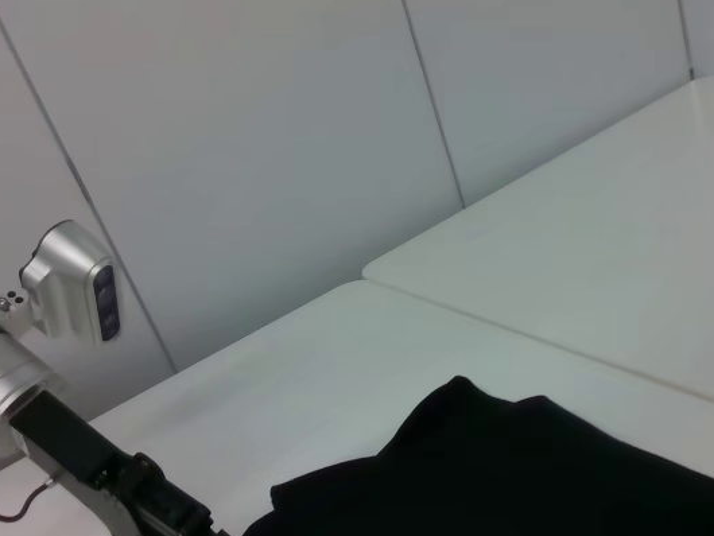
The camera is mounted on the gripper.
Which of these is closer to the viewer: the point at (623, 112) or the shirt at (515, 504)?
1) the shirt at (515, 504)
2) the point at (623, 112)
1

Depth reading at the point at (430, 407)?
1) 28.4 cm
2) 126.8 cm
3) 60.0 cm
3

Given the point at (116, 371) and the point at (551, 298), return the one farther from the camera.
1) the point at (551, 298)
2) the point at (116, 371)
2

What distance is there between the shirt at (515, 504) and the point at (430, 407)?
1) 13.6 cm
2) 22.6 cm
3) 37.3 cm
1

